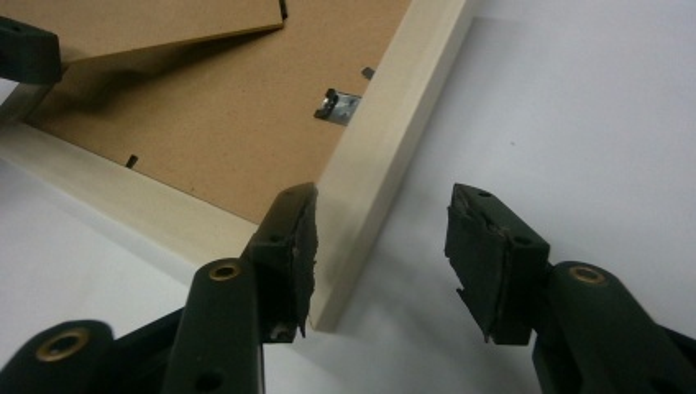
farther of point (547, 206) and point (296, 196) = point (547, 206)
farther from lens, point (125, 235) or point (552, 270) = point (125, 235)
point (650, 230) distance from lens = 12 centimetres
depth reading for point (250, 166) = 16 centimetres
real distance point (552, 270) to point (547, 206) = 7 centimetres
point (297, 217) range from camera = 8 centimetres
